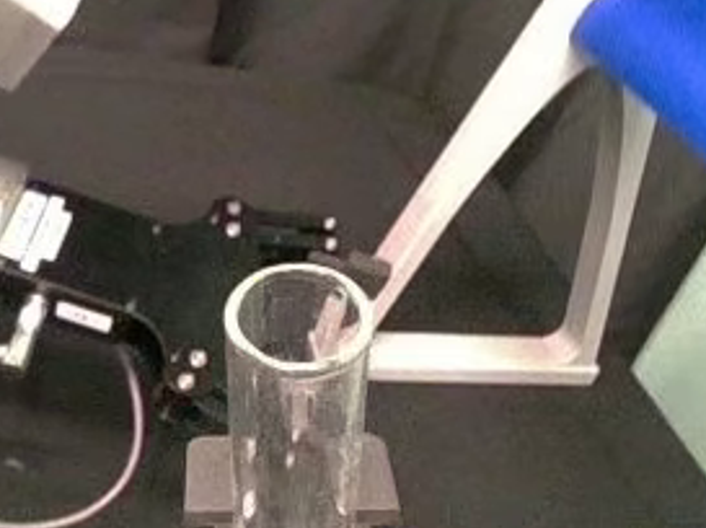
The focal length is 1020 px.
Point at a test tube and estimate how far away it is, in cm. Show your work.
Location: (296, 319)
Opposite edges: (234, 469), (358, 469)
Apparent size = 358 - 234 = 124 px
Real size: about 1.9 cm
Depth = focal length * real size / apparent size = 1020 * 1.9 / 124 = 15.6 cm
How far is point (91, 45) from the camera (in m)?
0.83
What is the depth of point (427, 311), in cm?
61.2
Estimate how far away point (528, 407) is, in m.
0.55
